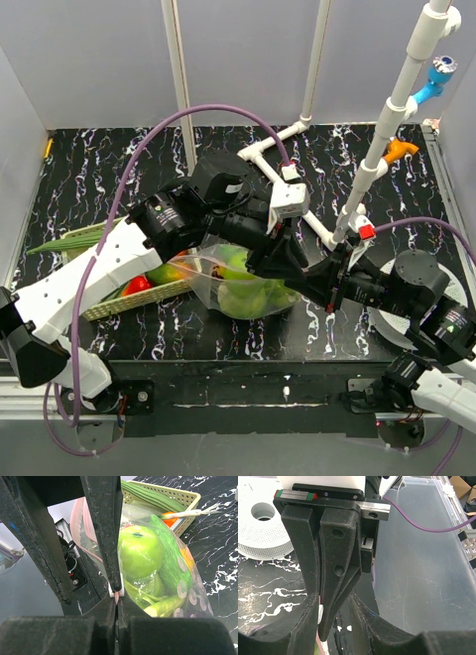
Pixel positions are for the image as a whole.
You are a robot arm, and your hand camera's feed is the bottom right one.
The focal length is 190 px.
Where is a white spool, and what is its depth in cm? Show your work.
Position in the image: (256, 521)
Endpoints: (244, 482), (260, 560)
Apparent size = √((260 - 244)² + (560 - 482)²) = 80 px
True size ≈ 19.6 cm
Depth = focal length × true size / apparent size = 190 × 19.6 / 80 = 46.6 cm
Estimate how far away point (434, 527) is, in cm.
66.8
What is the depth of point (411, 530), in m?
0.634
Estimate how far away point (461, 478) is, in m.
1.803
